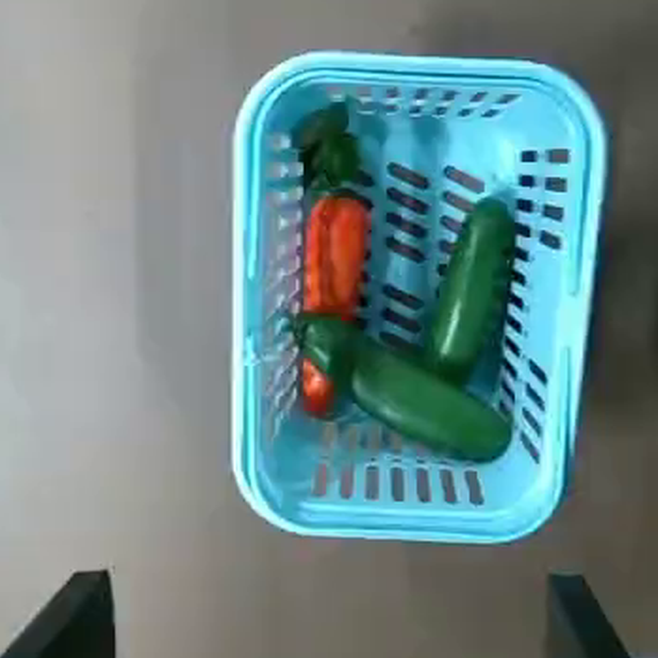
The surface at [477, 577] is 0 millimeters above the tabletop.
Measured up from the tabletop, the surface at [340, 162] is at 20 millimeters.
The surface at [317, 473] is 99 millimeters above the tabletop.
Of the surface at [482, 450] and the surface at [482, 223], the surface at [482, 450] is higher.
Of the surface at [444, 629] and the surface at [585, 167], the surface at [444, 629] is lower.
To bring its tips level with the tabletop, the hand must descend 412 millimeters.
